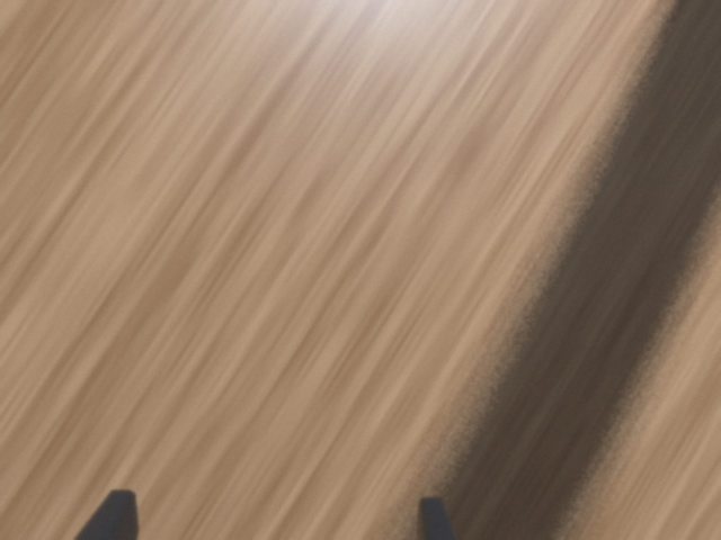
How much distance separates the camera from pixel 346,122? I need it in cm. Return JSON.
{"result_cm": 24.7}
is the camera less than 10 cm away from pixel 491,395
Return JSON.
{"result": false}
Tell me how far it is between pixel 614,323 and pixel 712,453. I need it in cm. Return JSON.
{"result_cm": 7.0}
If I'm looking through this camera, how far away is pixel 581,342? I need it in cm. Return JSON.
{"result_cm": 26.8}
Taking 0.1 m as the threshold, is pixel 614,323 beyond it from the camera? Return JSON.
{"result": true}
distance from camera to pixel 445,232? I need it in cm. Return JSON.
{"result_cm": 25.6}
